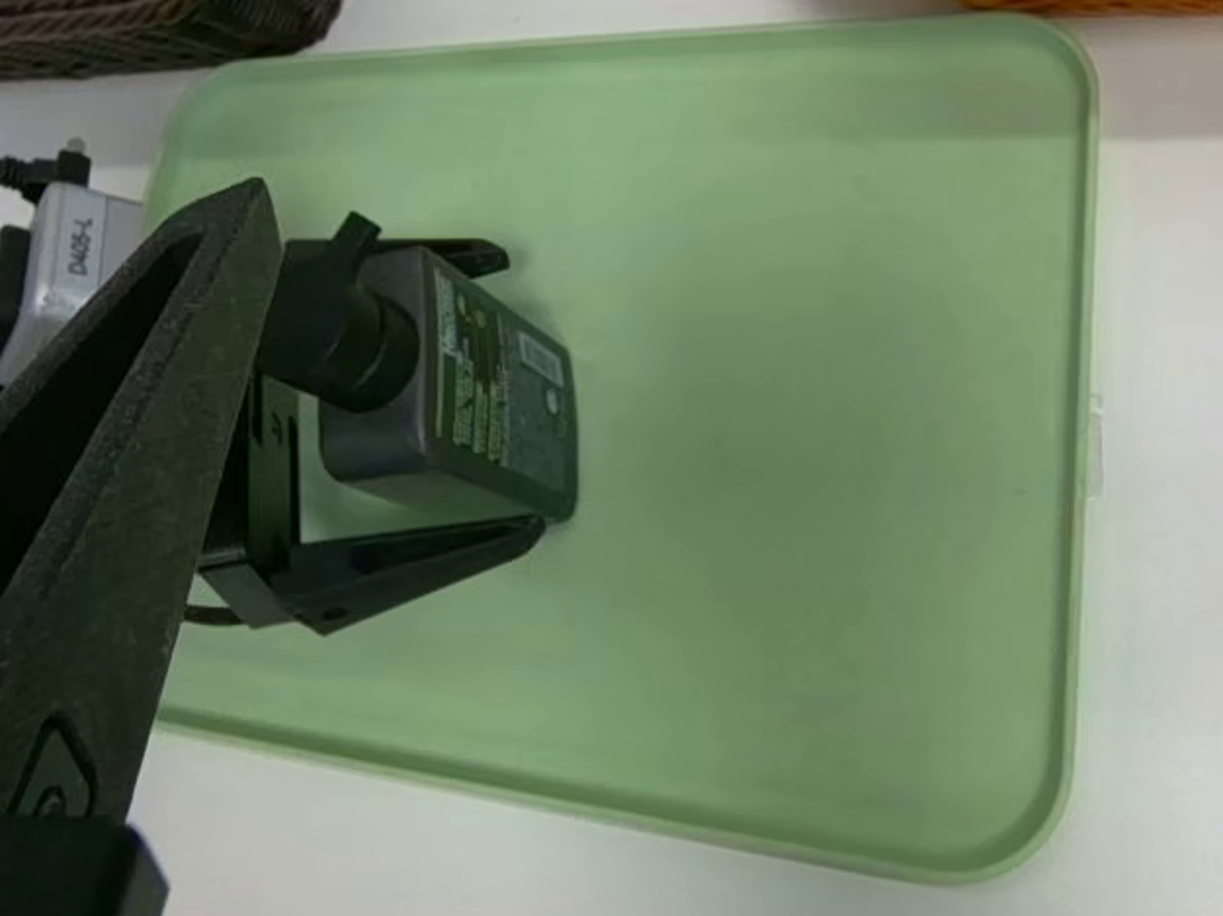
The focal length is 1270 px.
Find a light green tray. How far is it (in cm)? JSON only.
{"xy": [762, 663], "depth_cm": 38.7}
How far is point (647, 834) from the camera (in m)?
0.38
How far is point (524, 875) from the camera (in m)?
0.39
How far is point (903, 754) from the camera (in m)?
0.36
